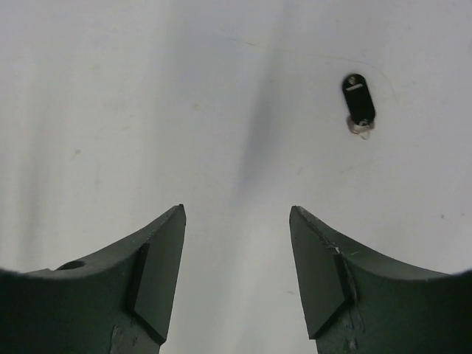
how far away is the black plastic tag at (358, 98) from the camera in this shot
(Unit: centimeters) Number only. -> 27.0
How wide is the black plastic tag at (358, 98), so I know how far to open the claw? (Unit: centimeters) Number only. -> 2.4
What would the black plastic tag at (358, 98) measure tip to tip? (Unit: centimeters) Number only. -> 5.0
